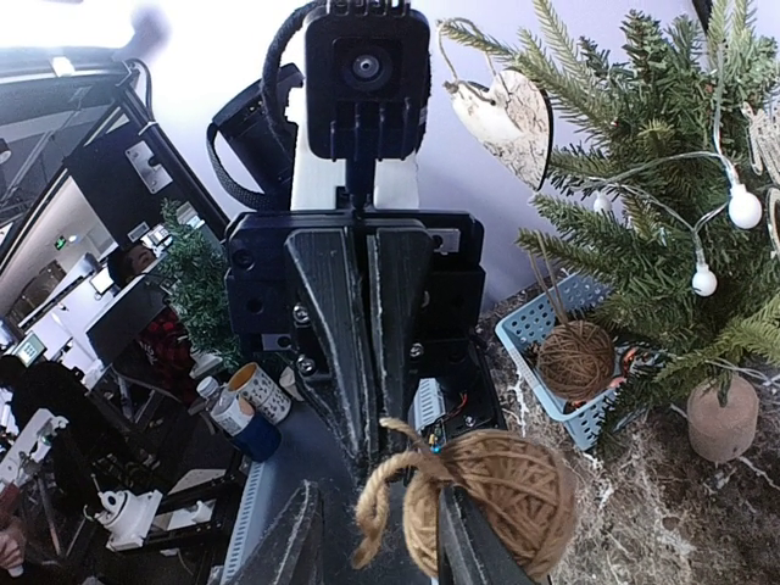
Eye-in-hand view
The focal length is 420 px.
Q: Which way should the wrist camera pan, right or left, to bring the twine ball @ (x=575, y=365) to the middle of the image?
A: Right
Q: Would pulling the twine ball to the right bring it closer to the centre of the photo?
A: No
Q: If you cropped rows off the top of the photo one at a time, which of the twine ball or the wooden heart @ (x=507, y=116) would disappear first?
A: The wooden heart
